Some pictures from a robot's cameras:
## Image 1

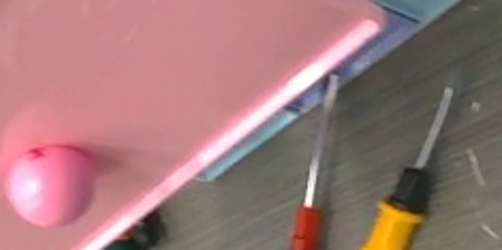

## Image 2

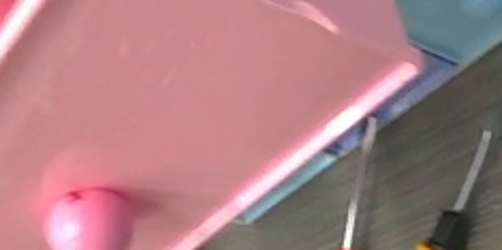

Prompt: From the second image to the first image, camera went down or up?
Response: down

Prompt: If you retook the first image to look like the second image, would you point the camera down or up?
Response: up

